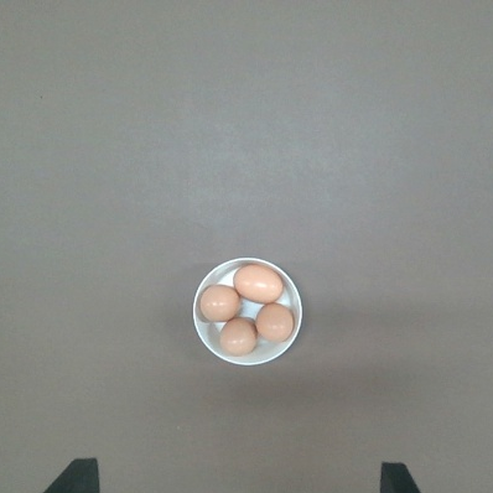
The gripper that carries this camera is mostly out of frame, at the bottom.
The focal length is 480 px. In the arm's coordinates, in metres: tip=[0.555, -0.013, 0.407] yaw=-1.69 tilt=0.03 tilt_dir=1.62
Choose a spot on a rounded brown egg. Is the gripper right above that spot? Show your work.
Rounded brown egg: pixel (274, 318)
Going straight down, the gripper lands at: (271, 313)
Gap right in the picture ≈ 0.003 m
Gap up in the picture ≈ -0.007 m
Picture right, in the arm's axes = (cos(yaw), sin(yaw)) = (cos(-1.69), sin(-1.69)) = (-0.119, -0.993)
Picture up, in the arm's axes = (-sin(yaw), cos(yaw)) = (0.993, -0.119)
Move = gap right × picture right + gap up × picture up = 0.003 × (-0.119, -0.993) + (-0.007) × (0.993, -0.119) = (-0.007, -0.002) m
Target = tip + move = (0.555, -0.013) + (-0.007, -0.002) = (0.548, -0.015) m
Length of the move = √((-0.007)² + (-0.002)²) = 0.007 m
Lined up (within 0.02 m)? 0.007 < 0.02, so yes
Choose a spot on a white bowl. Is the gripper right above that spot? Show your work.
White bowl: pixel (221, 275)
Going straight down, the gripper lands at: (271, 313)
Gap right in the picture ≈ -0.057 m
Gap up in the picture ≈ 0.040 m
Picture right, in the arm's axes = (cos(yaw), sin(yaw)) = (cos(-1.69), sin(-1.69)) = (-0.119, -0.993)
Picture up, in the arm's axes = (-sin(yaw), cos(yaw)) = (0.993, -0.119)
Move = gap right × picture right + gap up × picture up = -0.057 × (-0.119, -0.993) + 0.040 × (0.993, -0.119) = (0.047, 0.052) m
Target = tip + move = (0.555, -0.013) + (0.047, 0.052) = (0.602, 0.039) m
Length of the move = √(0.047² + 0.052²) = 0.070 m
Lined up (within 0.02 m)? 0.070 ≥ 0.02, so no
